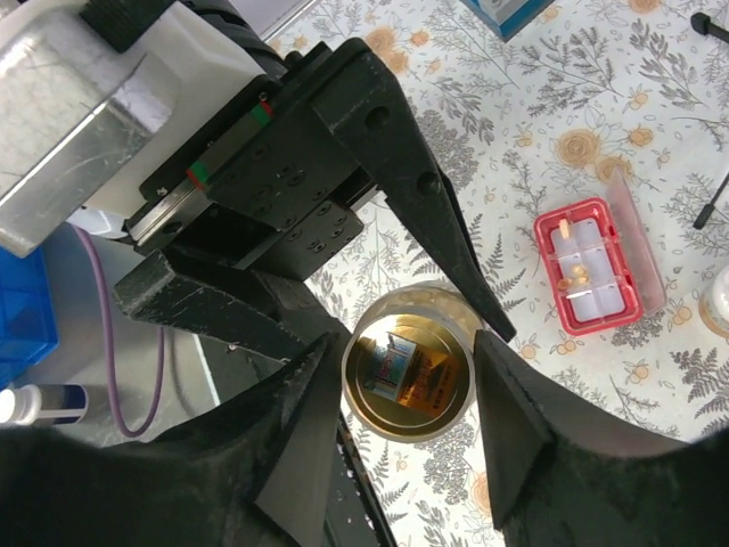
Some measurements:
Is point (207,185) more in the foreground than point (322,488)? Reply YES or NO.

NO.

Out of point (291,401) and point (443,430), which is closer in?

Point (291,401).

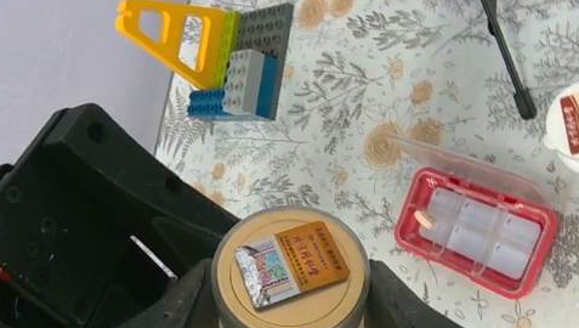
Is point (317,52) more in the foreground than point (265,235)? Reply YES or NO.

NO.

Out of point (189,9) and point (182,134), which is closer in?

Point (189,9).

